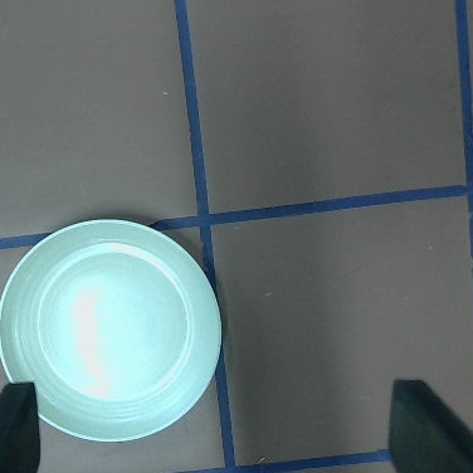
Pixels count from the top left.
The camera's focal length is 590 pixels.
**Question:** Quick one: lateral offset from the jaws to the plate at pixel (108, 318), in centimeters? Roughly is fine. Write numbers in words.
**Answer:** Left: eight centimetres.

